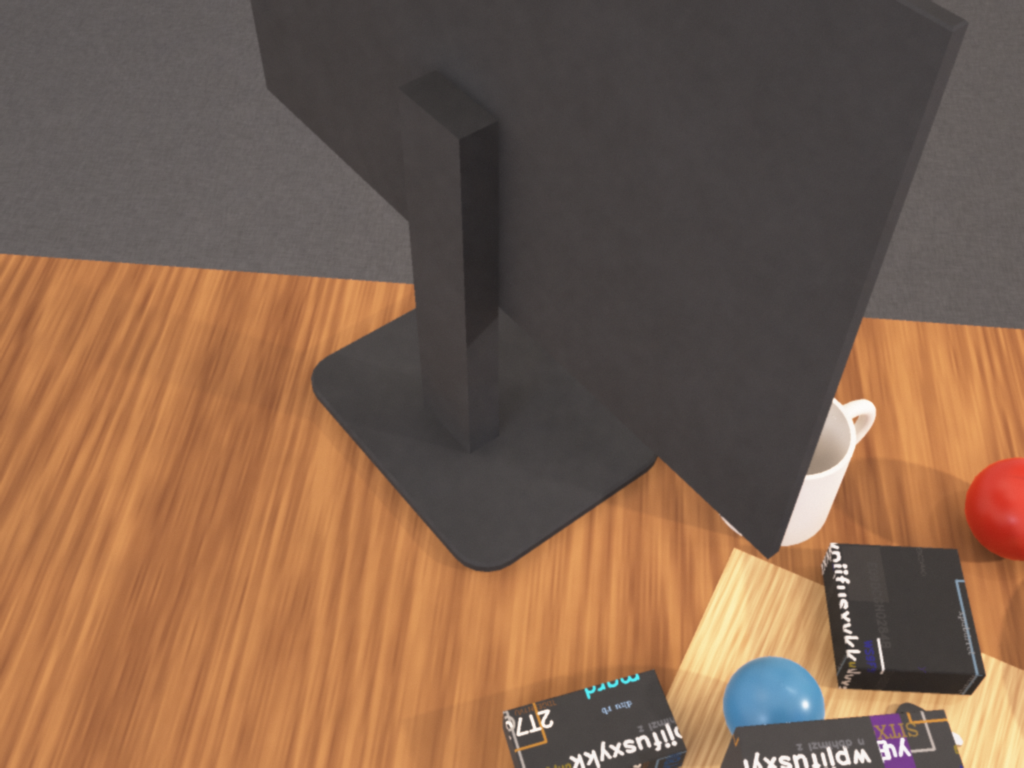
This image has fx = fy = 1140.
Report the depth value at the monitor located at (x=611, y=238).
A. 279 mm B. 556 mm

B

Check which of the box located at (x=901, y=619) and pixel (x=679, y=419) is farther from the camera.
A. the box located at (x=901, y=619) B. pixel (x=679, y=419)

A

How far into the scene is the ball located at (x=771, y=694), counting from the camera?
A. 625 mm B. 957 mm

A

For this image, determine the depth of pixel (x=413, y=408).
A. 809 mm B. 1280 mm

A

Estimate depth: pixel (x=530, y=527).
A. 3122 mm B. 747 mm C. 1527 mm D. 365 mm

B

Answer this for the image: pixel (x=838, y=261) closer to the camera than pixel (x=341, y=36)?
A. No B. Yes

B

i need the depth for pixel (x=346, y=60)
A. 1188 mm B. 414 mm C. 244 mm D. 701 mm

D

